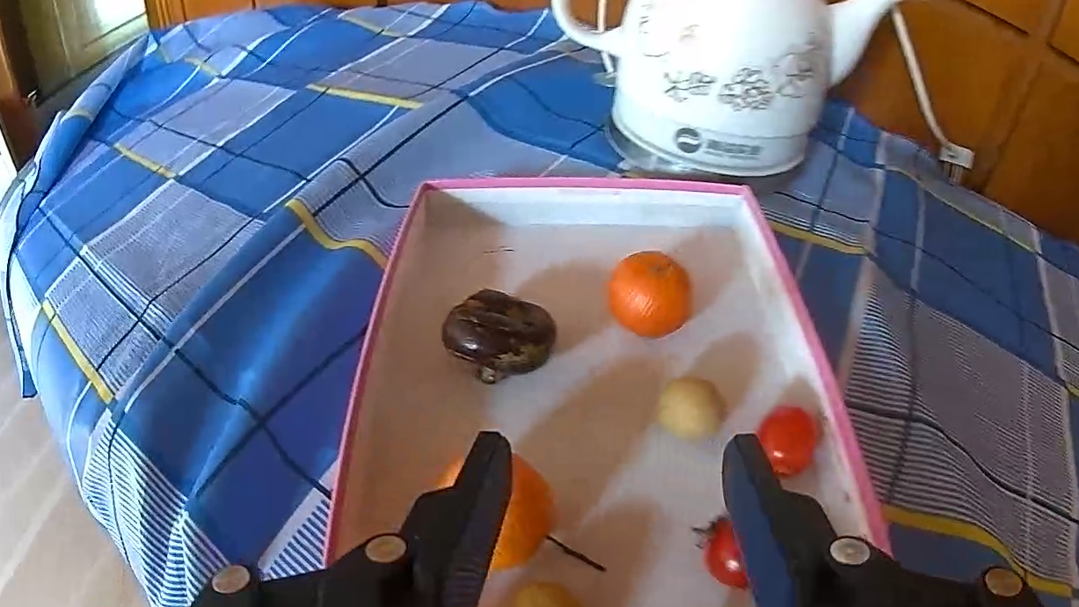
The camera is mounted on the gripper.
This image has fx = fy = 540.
> Which has the shorter real-world length, the small yellow fruit at x=690, y=408 or the dark wrinkled fruit at x=499, y=329?
the small yellow fruit
> In this image, would the dark wrinkled fruit at x=499, y=329 be right or left of the white ceramic kettle?
left
> To reach where the small tomato at x=789, y=439 sits, must the white ceramic kettle move closer to the camera or farther from the camera?
closer
> in this photo, which way does the dark wrinkled fruit at x=499, y=329 have to slide to end up at the small yellow fruit at x=690, y=408: right or left?
right
> To get to the pink-rimmed white tray at x=783, y=272, does the small yellow fruit at x=690, y=408 need to travel up or down in the frame?
up
> hey, in this photo is the dark wrinkled fruit at x=499, y=329 on the left or right side of the small tomato at x=789, y=439?
left
> camera fixed. does the pink-rimmed white tray at x=783, y=272 move left or right to get centred horizontally?
left
> Ignoring left and right, is the white ceramic kettle up or down from the dark wrinkled fruit at x=499, y=329 in the picture?
up
